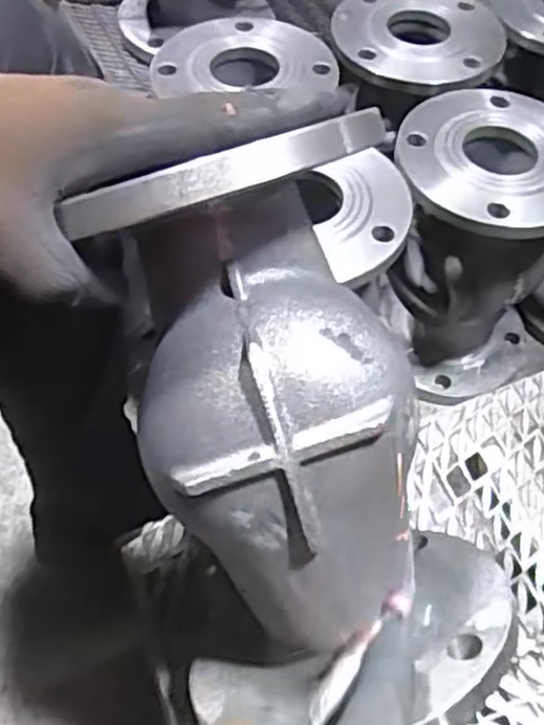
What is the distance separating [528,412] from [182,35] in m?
0.519

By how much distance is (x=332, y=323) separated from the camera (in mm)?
338

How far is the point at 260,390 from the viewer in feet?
1.068

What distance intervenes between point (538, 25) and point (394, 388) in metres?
0.614

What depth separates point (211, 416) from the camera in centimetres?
33.3

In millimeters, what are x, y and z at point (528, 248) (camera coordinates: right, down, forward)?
(234, -103, 686)

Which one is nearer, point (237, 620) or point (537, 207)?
point (237, 620)

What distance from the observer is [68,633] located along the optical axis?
27.61 inches

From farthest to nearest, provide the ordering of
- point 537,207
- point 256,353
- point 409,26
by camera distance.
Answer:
point 409,26 → point 537,207 → point 256,353

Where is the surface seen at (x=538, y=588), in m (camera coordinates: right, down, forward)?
(0.178, 0.150, 0.529)

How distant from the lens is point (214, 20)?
29.70 inches

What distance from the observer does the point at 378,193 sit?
2.075ft

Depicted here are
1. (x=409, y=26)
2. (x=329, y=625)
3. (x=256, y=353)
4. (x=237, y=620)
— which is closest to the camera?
(x=256, y=353)

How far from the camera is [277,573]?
14.16 inches

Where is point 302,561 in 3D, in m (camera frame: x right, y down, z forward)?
(0.014, 0.086, 0.353)

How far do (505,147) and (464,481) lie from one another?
31.2cm

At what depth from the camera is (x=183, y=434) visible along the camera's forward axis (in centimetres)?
33.8

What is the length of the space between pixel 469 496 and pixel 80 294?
0.347 meters

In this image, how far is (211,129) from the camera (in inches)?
11.79

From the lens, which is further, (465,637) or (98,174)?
(465,637)

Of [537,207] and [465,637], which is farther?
[537,207]

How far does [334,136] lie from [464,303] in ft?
1.459

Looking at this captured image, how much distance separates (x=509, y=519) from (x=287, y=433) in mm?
291
